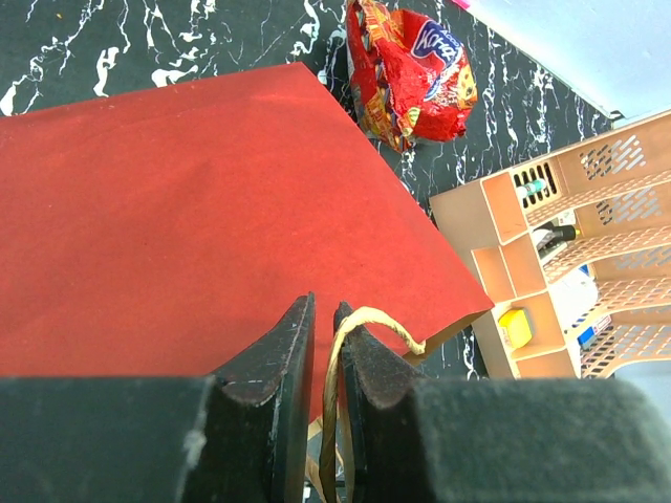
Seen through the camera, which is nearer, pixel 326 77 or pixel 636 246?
pixel 326 77

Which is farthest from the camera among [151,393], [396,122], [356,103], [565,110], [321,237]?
[565,110]

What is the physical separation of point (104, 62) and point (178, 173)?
20.8 centimetres

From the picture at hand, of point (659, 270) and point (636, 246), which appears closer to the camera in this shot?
point (636, 246)

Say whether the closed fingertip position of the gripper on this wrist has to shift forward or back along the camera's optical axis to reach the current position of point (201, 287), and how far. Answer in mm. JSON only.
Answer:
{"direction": "forward", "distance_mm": 57}

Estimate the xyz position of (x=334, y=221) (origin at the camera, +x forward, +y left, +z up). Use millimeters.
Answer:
(243, -4, 19)

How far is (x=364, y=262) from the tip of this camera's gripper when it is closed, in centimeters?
8.0

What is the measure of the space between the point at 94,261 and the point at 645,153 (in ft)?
2.382

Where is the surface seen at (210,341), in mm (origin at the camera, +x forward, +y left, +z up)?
(189, 54, -40)

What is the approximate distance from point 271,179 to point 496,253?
0.371 m

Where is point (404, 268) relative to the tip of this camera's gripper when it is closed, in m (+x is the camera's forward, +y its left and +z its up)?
(0.077, -0.044, 0.011)

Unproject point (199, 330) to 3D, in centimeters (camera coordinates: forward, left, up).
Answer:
(19.2, 6.0, -3.6)

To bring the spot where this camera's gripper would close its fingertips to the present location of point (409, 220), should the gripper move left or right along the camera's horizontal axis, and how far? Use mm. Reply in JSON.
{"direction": "right", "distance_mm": 53}

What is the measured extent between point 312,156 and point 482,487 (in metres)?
0.263

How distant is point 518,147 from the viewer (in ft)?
2.250

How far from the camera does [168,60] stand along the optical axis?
15.90 inches

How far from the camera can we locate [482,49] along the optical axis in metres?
0.672

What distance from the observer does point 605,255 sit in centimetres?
58.3

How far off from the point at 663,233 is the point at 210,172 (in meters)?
0.639

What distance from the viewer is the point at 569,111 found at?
0.791 meters

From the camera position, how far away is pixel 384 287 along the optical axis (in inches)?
8.45

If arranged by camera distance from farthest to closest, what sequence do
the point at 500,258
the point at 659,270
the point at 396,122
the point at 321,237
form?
the point at 659,270
the point at 500,258
the point at 396,122
the point at 321,237

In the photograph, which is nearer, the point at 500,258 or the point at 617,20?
the point at 500,258

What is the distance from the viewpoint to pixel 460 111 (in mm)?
505

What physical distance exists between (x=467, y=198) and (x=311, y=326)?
0.420m

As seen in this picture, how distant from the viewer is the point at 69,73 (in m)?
0.358

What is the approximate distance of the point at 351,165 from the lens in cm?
28.0
